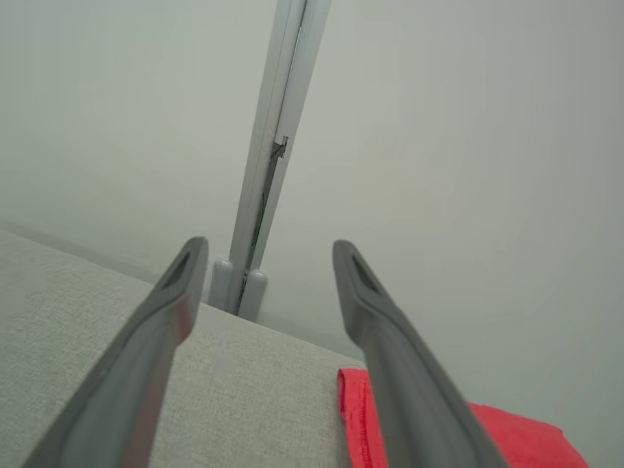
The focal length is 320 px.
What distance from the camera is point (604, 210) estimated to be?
0.466 m

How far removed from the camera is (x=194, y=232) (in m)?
0.580

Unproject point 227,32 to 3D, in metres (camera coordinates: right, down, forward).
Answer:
(-0.120, -0.286, 0.428)

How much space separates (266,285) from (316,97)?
35.1 centimetres

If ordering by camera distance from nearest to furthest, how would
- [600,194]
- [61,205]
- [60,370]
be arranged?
[60,370] → [600,194] → [61,205]

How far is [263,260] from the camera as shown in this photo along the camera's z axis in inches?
23.26

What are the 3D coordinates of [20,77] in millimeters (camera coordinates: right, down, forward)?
(-528, -286, 493)

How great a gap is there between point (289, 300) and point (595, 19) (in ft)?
1.909

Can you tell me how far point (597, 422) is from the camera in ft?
2.055

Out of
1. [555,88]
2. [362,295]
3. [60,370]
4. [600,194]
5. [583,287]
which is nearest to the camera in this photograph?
[362,295]

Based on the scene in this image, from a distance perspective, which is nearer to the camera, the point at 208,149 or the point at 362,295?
the point at 362,295

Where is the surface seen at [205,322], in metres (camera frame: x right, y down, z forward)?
(-0.111, 0.092, 0.318)

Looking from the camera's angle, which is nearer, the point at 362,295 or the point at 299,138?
the point at 362,295

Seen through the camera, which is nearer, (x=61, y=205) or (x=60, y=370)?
(x=60, y=370)

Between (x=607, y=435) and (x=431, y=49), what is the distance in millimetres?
775

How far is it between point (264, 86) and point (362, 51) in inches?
5.56

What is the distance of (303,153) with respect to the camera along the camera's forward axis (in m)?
0.491

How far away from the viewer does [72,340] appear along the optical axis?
0.778 feet

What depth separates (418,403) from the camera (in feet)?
0.200

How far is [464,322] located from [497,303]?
0.062 m

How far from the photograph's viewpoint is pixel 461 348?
60.1cm

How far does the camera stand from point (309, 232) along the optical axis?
0.550 meters

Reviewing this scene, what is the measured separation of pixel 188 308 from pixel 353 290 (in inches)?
1.73
